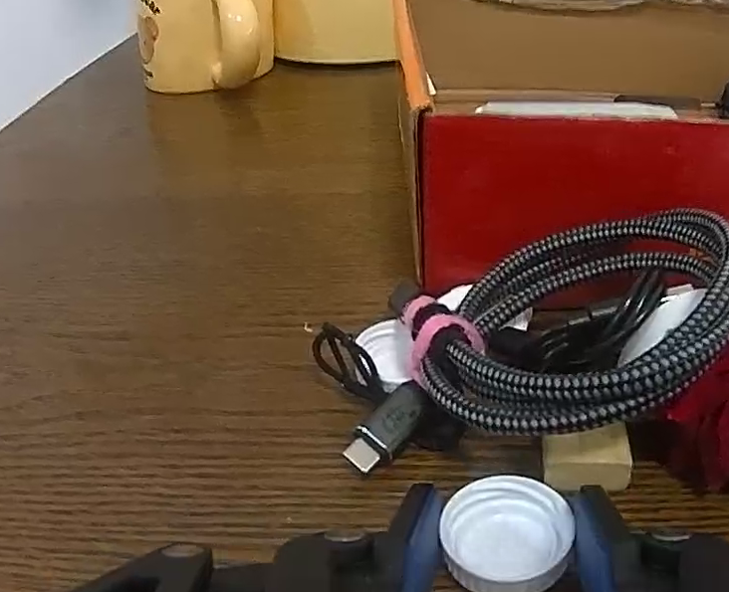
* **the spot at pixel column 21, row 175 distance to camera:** 388 mm
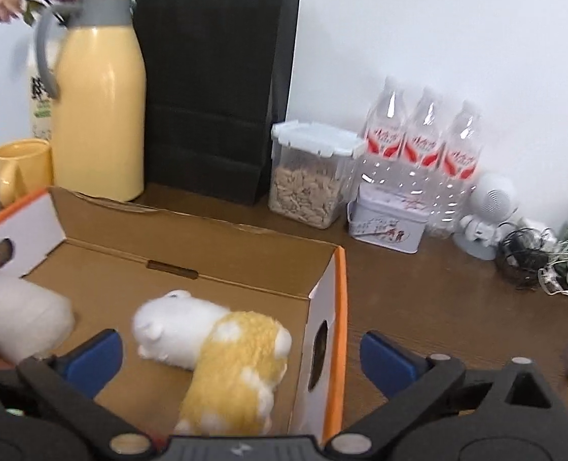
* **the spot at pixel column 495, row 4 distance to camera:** 446 mm
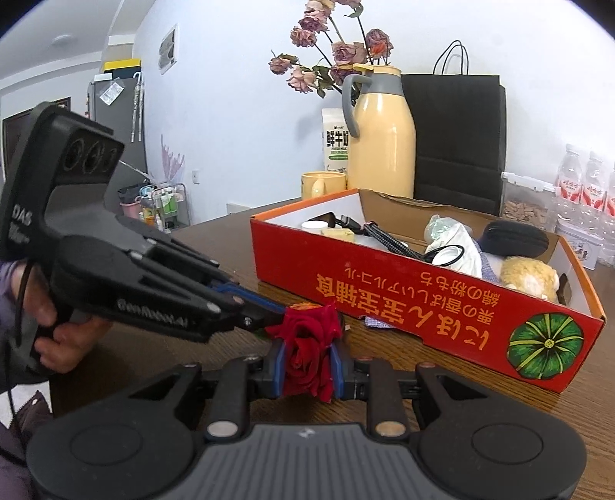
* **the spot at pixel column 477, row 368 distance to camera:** 182 mm
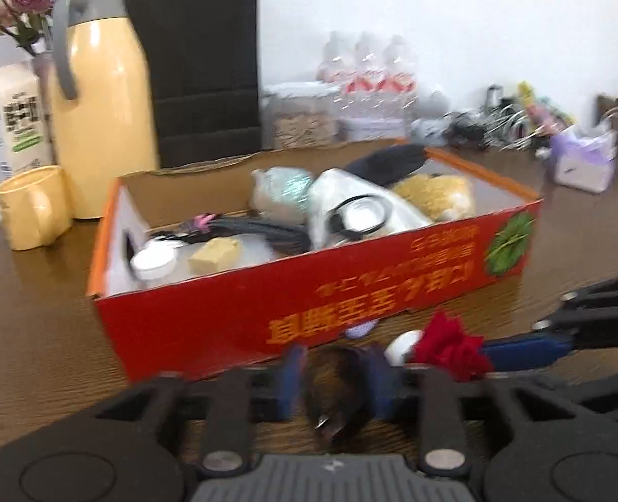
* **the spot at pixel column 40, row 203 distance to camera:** 330 mm
